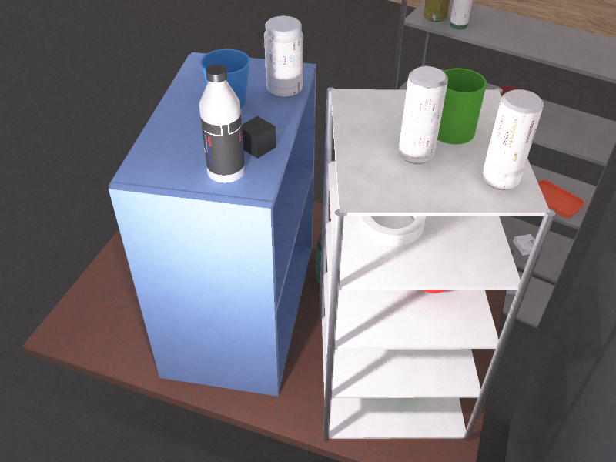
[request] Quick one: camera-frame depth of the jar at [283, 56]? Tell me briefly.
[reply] Depth: 45.1 inches.
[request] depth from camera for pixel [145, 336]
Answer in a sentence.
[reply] The depth is 57.7 inches.
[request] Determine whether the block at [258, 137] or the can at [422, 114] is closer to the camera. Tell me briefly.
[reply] The can, I think.
